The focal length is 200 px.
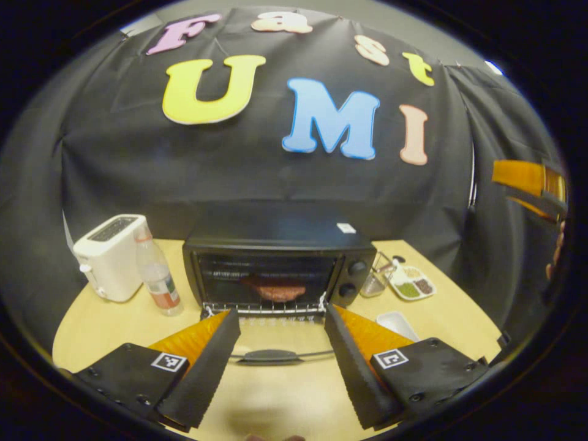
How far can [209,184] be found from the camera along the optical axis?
23.16 inches

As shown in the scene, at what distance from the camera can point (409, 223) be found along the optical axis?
0.836m

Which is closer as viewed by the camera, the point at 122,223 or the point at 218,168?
the point at 122,223

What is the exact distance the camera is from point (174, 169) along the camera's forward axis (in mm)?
535

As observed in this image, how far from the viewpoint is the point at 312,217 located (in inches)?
18.98

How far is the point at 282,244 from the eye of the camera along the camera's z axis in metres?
0.334

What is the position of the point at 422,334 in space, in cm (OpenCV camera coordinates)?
(31.9, 30.2, 31.4)

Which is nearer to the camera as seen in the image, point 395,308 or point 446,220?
point 395,308

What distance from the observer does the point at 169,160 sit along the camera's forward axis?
20.34 inches

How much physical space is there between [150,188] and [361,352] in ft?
2.414

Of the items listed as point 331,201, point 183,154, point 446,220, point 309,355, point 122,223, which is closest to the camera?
point 309,355

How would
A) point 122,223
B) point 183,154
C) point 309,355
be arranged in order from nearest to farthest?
point 309,355, point 122,223, point 183,154

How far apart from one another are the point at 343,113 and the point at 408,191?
462 mm

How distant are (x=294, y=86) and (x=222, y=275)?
0.659 metres

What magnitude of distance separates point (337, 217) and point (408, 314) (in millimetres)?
357

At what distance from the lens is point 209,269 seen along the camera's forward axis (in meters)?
0.331

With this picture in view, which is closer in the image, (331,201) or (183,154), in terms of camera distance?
(183,154)

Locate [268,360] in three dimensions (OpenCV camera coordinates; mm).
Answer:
(-38, 278, 258)

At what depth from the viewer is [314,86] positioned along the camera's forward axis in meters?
0.511

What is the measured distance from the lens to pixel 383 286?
454 mm

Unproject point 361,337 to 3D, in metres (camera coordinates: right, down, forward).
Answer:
(0.042, 0.077, 0.092)

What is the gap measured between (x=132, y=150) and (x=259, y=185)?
1.596 ft

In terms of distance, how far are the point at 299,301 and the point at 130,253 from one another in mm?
433
